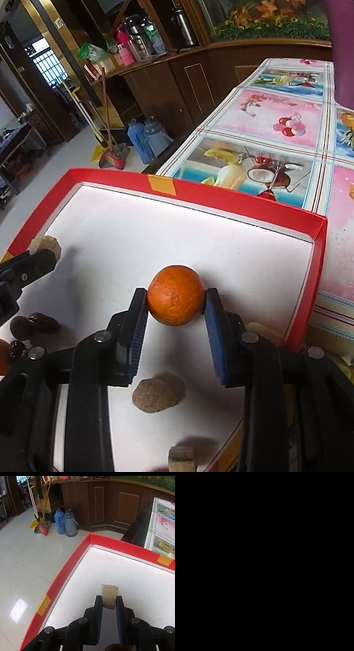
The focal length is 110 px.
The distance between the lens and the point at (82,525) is 1.53m.
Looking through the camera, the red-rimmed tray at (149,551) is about 0.16m away.
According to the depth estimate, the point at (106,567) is 0.17m from the camera.
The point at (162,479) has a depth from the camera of 0.75m.
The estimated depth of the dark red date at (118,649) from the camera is 0.09m.
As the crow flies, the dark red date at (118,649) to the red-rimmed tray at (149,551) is 0.14m.
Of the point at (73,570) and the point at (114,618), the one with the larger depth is the point at (73,570).
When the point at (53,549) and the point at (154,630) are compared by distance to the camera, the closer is the point at (154,630).
